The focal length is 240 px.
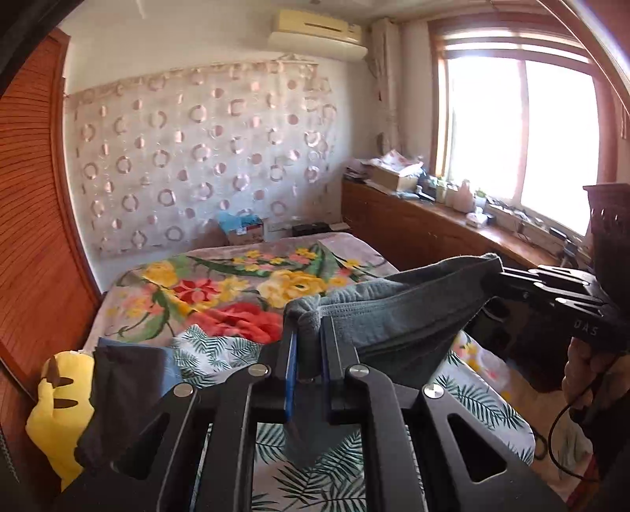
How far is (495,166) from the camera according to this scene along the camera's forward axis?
4.205 feet

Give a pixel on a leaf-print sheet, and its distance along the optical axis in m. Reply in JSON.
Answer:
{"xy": [212, 350], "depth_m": 0.639}

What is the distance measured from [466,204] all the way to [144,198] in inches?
93.64

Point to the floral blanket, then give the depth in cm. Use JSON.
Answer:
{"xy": [221, 284], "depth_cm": 110.3}

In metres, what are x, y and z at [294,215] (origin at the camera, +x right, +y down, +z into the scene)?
(-0.129, -0.444, 2.147)

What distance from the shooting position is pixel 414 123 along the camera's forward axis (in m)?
1.705

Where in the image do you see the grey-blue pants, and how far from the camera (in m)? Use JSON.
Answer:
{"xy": [393, 310], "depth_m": 0.140}

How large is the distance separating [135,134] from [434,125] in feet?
7.681

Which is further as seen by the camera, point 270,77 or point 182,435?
point 270,77

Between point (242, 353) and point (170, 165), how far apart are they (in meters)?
1.599

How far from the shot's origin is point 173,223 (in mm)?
1747

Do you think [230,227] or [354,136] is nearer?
[230,227]

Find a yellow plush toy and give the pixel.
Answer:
[51,413]

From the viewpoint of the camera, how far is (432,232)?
146.0 cm

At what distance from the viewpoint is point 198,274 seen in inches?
44.87

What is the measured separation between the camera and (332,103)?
1816 millimetres

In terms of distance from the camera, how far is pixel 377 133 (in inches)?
83.08

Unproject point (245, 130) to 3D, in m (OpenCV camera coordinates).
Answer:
(-0.500, -1.062, 1.662)

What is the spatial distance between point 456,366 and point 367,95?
2393mm

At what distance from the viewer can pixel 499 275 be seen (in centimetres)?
13.6

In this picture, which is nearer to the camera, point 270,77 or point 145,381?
point 145,381
